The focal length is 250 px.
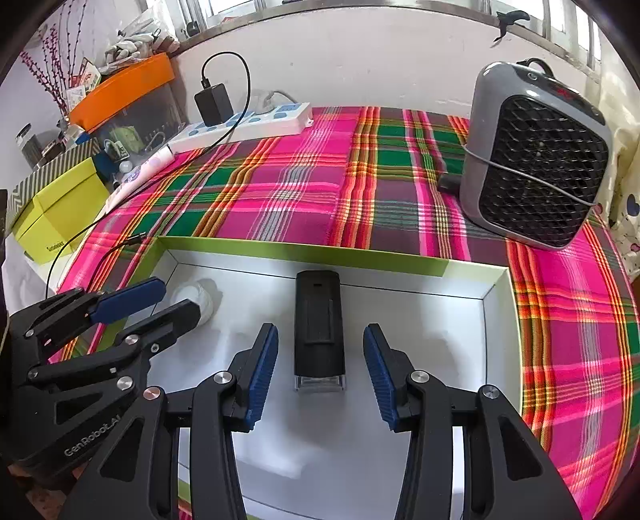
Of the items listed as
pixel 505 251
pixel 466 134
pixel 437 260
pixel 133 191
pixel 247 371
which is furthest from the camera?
pixel 133 191

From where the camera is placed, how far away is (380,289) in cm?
14.8

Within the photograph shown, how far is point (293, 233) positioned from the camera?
188 mm

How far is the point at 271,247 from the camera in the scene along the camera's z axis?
14.2 cm

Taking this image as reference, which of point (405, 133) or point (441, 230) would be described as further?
point (405, 133)

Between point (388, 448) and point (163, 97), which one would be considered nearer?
point (388, 448)

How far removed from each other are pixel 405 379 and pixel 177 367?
0.463 feet

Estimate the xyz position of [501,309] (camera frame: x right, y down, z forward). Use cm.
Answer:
(9.9, 2.2, 10.5)

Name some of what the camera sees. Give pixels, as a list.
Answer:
- cup (196, 298)
- grey fan heater (536, 176)
- yellow-green box (56, 208)

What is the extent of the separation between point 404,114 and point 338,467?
422 millimetres

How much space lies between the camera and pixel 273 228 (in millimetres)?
194

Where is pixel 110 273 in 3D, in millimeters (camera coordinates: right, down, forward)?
(-235, 5, 204)

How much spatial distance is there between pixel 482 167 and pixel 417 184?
8.2cm

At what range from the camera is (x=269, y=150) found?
0.916 feet

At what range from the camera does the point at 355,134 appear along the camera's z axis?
27.8 cm

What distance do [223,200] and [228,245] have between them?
0.341 feet

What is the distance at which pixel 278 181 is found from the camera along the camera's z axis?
233 millimetres

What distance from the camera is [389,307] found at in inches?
5.54
